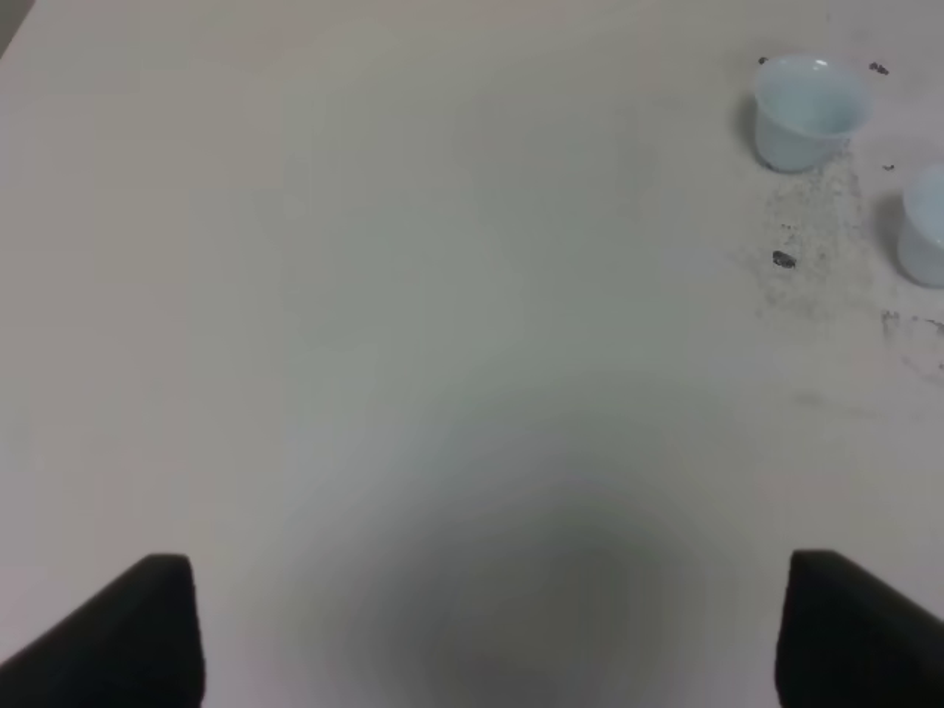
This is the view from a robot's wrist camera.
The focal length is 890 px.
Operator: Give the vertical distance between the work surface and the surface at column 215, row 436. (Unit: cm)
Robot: 0.0 centimetres
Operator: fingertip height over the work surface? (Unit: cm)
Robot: 21.8 centimetres
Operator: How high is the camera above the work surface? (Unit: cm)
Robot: 33.9 centimetres
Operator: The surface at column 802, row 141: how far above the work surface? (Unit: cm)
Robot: 3.1 centimetres
